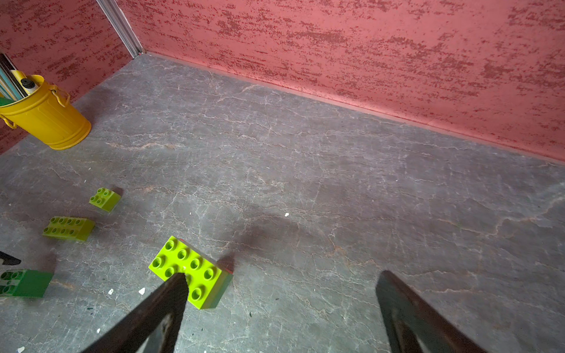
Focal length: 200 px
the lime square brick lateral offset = 31.8 cm left.
